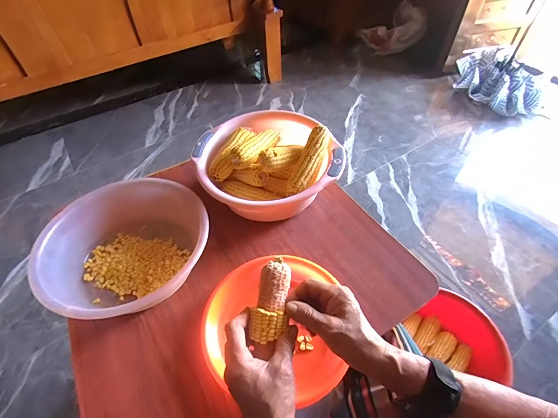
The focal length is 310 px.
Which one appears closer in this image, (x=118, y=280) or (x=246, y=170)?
(x=118, y=280)

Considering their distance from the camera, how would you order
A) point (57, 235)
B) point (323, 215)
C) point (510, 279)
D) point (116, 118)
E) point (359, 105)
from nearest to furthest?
point (57, 235) → point (323, 215) → point (510, 279) → point (116, 118) → point (359, 105)

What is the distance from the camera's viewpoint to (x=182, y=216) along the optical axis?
2.127 ft

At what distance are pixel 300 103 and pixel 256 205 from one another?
1517 mm

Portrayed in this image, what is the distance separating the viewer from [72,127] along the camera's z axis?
65.95 inches

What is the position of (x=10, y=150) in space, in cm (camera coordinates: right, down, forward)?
(-138.8, -30.1, 157.9)

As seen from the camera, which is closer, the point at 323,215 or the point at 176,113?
the point at 323,215

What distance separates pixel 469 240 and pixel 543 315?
34.0 cm

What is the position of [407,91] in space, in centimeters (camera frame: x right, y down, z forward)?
(100.0, -91.4, 237.2)

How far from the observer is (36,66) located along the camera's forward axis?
1.35 m

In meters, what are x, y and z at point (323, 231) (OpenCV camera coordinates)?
(0.093, 0.048, 0.635)

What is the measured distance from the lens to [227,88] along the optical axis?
205.4cm

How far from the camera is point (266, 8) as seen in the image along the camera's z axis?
5.894 feet

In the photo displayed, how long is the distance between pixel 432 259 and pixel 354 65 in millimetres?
1857

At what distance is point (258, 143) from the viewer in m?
0.64

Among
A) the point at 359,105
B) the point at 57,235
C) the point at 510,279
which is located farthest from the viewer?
the point at 359,105

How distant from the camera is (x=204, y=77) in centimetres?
222.4

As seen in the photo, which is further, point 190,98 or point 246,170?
point 190,98

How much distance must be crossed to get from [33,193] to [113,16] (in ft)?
2.87

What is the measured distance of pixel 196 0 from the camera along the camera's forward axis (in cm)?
157.1

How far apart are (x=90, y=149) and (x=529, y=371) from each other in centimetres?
200.8

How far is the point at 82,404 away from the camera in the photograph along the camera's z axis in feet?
1.42

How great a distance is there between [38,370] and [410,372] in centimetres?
105.8
